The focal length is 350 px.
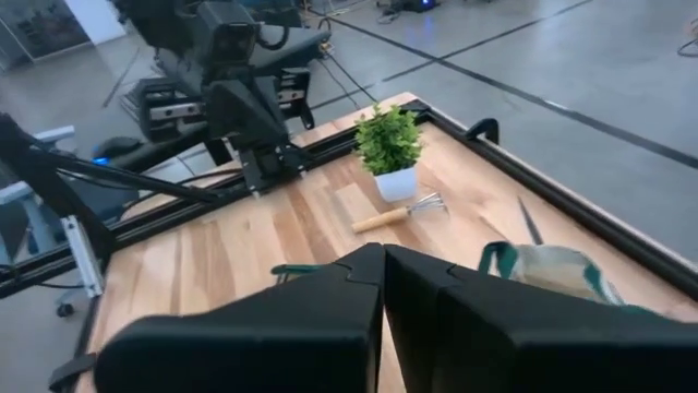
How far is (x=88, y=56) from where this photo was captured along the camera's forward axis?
458.4cm

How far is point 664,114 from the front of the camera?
6.628ft

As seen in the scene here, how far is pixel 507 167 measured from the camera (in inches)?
24.04

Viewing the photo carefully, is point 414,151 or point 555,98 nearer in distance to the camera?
point 414,151

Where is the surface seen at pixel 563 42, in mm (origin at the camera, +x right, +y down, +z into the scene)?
(1848, -1351, 3037)

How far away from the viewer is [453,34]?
147.77 inches

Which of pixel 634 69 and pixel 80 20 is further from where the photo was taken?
pixel 80 20

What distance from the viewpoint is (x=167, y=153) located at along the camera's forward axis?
0.928 metres

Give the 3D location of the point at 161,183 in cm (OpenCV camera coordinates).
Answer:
(-35.9, -2.8, 67.7)

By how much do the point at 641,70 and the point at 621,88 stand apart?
0.307m

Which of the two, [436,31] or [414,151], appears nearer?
[414,151]

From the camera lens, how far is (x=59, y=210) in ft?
2.047

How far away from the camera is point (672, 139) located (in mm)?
1851

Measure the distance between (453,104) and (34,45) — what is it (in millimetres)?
5164

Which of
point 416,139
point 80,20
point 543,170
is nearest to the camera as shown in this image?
point 416,139

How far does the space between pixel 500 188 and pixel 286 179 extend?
41.6 cm

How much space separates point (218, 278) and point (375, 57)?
3.591 metres

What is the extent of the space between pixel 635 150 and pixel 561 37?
5.730ft

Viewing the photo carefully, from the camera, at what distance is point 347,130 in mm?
830

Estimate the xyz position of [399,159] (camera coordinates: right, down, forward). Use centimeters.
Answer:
(7.9, -6.1, 55.8)

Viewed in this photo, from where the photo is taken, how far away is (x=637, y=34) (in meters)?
2.836

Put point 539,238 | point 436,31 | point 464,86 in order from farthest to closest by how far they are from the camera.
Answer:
1. point 436,31
2. point 464,86
3. point 539,238

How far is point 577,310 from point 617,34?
12.655ft
